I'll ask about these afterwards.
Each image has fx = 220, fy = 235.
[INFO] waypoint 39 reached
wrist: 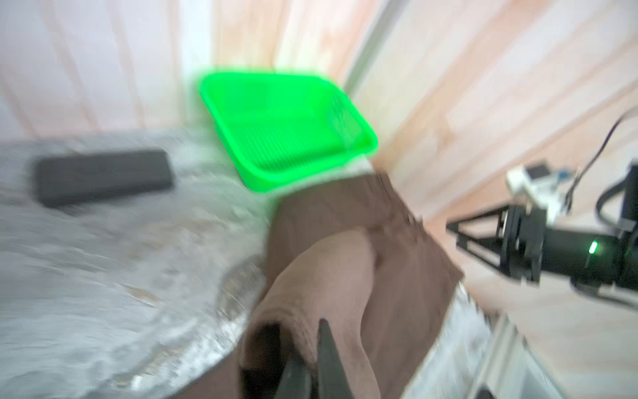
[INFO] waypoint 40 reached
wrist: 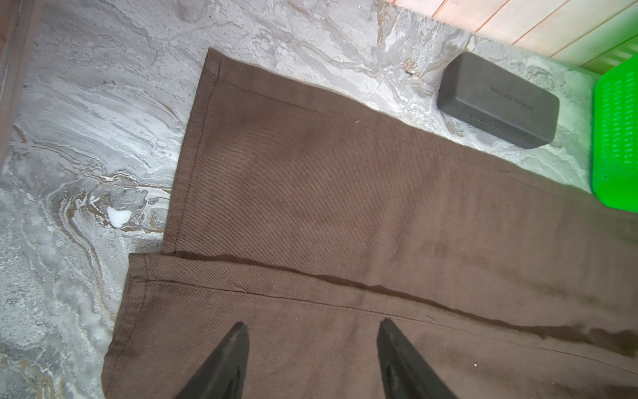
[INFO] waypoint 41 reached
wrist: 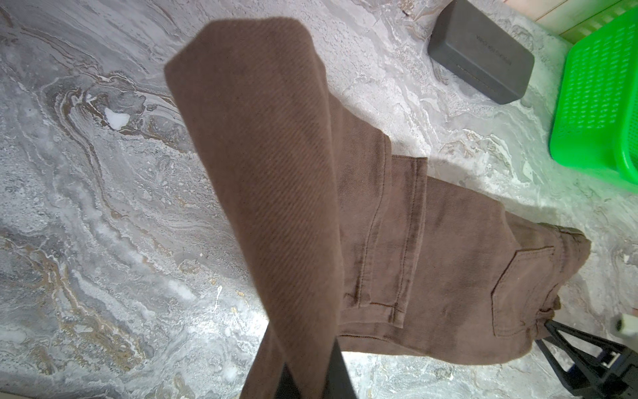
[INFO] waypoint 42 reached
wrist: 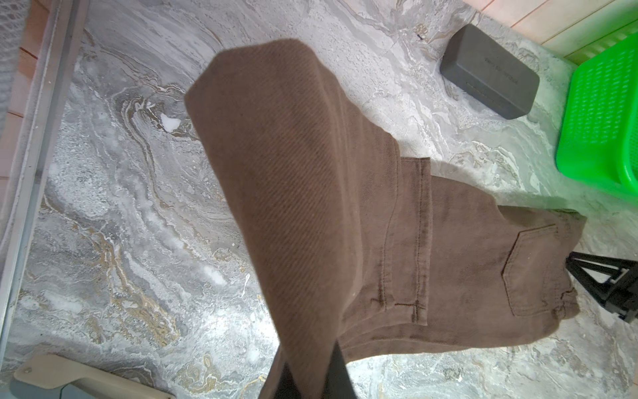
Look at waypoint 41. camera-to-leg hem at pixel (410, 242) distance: 27.5 centimeters.
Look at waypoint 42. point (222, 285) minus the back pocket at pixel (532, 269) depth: -6.2 centimeters.
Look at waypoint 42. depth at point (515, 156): 39.0 centimeters.
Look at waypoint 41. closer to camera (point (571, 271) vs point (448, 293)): Point (448, 293).
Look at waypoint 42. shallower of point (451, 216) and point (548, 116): Point (451, 216).
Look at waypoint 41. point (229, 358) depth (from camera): 27.0 centimeters.
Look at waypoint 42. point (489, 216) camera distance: 32.0 centimeters.
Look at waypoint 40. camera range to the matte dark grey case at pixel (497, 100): 27.7 centimeters.
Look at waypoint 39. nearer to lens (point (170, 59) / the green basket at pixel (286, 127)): Point (170, 59).
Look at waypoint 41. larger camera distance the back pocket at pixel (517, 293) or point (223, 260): The back pocket at pixel (517, 293).
